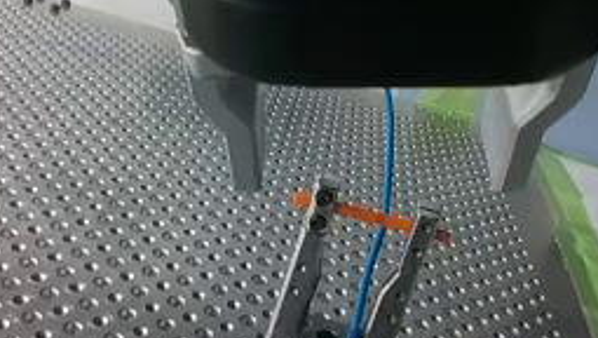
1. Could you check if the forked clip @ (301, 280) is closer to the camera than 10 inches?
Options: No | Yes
Yes
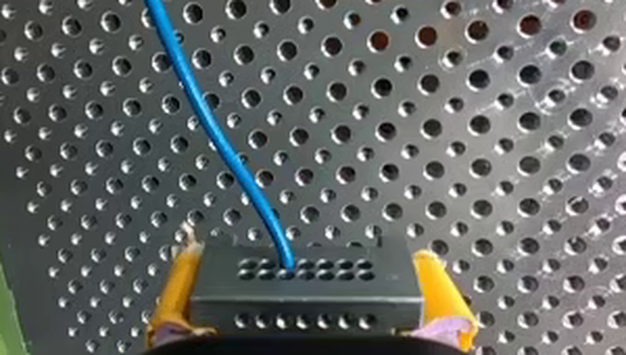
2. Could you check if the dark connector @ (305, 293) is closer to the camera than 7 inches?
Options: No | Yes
Yes
